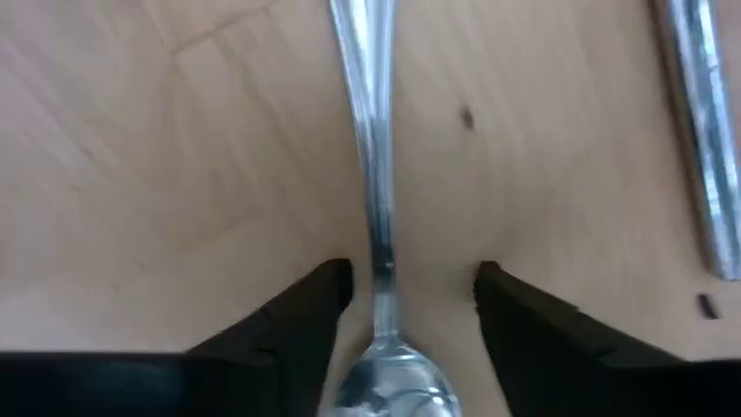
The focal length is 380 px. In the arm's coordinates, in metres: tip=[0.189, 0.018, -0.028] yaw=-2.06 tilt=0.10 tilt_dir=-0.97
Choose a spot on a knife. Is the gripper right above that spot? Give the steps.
Knife: pixel (701, 139)
Going straight down, the gripper lands at: (408, 274)
Error right in the picture ≈ 0.067 m
Error up in the picture ≈ 0.040 m
Picture right, in the arm's axes = (cos(yaw), sin(yaw)) = (cos(-2.06), sin(-2.06)) = (-0.470, -0.883)
Picture up, in the arm's axes = (-sin(yaw), cos(yaw)) = (0.883, -0.470)
Move = error right * picture right + error up * picture up = 0.067 * (-0.470, -0.883) + 0.040 * (0.883, -0.470) = (0.004, -0.078) m
New position = tip + move = (0.189, 0.018) + (0.004, -0.078) = (0.193, -0.060) m
Distance to move = sqrt(0.004^2 + (-0.078)^2) = 0.078 m
Lined up (within 0.02 m)? 0.078 >= 0.02, so no
